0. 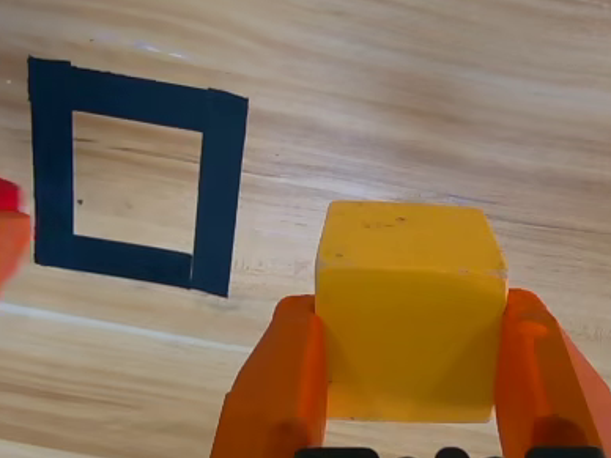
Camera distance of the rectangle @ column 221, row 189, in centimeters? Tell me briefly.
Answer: 31.1 centimeters or so.
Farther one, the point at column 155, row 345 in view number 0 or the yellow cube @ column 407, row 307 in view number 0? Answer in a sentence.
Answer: The more distant is the point at column 155, row 345 in view number 0.
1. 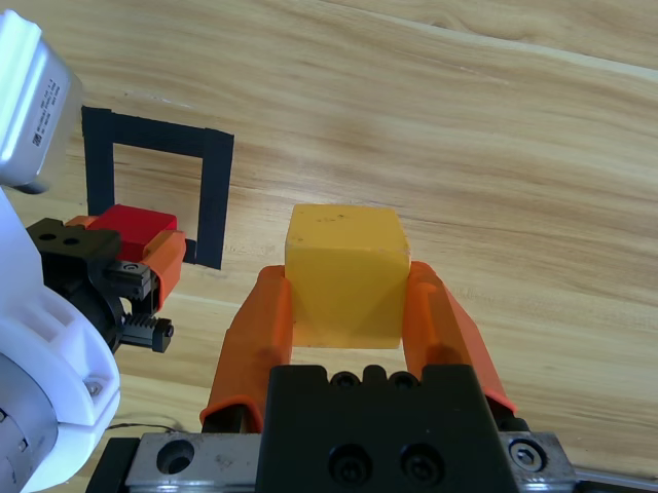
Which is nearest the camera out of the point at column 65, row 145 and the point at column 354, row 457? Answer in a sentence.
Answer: The nearer one is the point at column 354, row 457.
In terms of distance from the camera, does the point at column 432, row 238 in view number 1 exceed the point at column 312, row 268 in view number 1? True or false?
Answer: true
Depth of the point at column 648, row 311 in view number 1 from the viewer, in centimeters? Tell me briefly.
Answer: Maybe 31.7 centimeters.
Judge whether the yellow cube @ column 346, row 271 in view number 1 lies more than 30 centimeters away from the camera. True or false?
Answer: false
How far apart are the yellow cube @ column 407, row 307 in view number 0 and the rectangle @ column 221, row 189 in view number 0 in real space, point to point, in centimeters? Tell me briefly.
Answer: Roughly 19.5 centimeters.
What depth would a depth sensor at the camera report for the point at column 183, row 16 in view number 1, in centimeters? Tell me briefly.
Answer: Somewhere near 24.3 centimeters.
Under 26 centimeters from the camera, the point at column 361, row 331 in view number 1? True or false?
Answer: true
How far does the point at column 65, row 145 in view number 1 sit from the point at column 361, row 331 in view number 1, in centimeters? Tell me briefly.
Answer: Around 11.5 centimeters, point to point.
